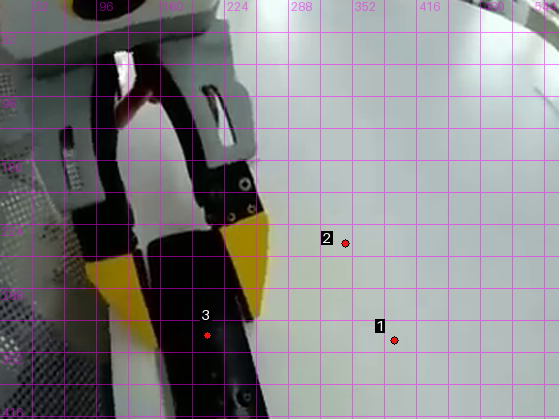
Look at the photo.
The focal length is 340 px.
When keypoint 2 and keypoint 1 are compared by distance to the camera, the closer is keypoint 1.
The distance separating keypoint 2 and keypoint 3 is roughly 9.2 cm.
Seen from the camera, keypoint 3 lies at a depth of 13.3 cm.
